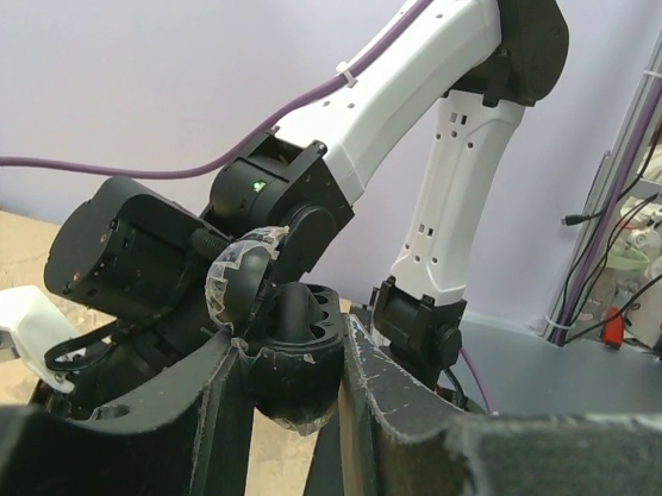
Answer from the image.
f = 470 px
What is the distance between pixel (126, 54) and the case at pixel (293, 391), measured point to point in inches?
31.3 inches
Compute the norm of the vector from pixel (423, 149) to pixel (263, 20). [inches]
12.1 inches
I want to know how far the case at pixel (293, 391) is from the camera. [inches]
4.1 inches
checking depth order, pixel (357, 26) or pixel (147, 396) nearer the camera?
pixel (147, 396)
